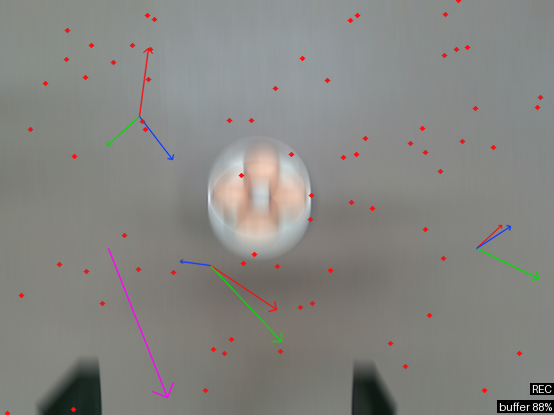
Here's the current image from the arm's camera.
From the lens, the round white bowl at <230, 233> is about 51.1 centimetres away.
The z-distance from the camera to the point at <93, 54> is 51.0 centimetres.
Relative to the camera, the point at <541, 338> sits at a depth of 57.9 centimetres.
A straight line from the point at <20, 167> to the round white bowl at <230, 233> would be 28.5 centimetres long.
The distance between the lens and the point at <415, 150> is 53.4 centimetres.
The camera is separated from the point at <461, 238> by 55.4 centimetres.
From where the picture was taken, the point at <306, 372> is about 58.7 centimetres away.
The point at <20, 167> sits 53.4 centimetres from the camera.
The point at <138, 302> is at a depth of 56.7 centimetres.
